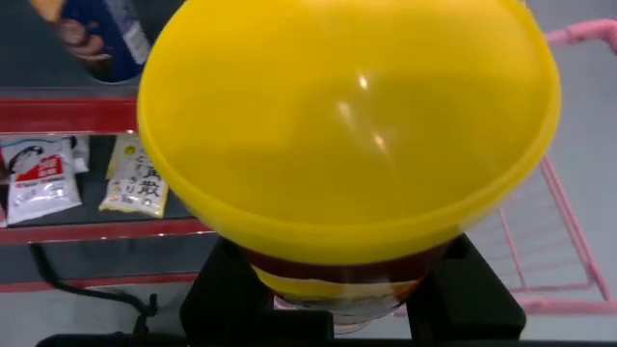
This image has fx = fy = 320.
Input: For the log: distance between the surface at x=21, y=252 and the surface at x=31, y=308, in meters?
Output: Approximately 0.182 meters.
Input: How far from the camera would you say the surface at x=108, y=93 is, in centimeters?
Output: Approximately 30.6 centimeters.
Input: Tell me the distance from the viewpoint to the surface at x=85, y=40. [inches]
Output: Approximately 10.1 inches.
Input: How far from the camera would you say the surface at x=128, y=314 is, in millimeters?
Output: Approximately 1028 millimeters.
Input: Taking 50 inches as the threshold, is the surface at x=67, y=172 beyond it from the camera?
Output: No.
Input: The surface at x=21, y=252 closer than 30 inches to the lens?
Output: No.
